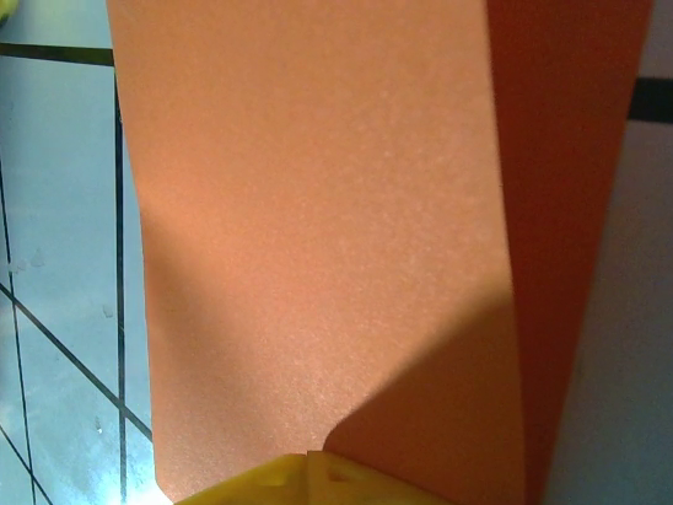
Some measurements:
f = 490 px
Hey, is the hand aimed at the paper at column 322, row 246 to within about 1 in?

No

